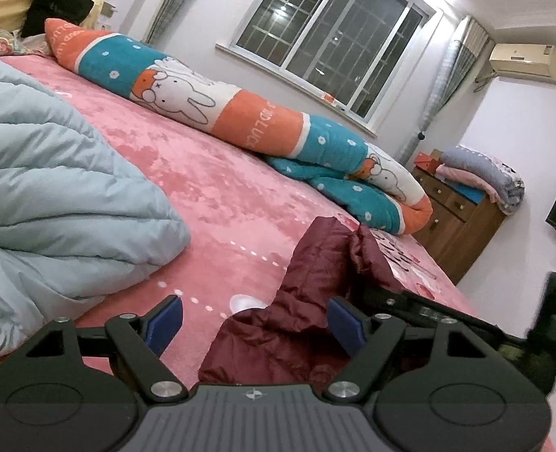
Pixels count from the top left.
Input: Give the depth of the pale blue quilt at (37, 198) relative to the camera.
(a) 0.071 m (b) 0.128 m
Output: (b)
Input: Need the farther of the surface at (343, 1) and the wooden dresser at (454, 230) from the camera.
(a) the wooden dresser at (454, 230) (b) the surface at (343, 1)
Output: (b)
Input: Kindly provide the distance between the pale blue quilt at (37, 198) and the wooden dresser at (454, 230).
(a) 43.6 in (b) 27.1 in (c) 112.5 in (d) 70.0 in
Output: (d)
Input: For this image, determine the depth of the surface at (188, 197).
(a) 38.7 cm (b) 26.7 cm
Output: (a)
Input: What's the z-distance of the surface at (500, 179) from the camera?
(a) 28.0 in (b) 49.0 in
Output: (b)
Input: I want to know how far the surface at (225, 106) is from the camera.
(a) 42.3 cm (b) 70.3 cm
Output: (b)
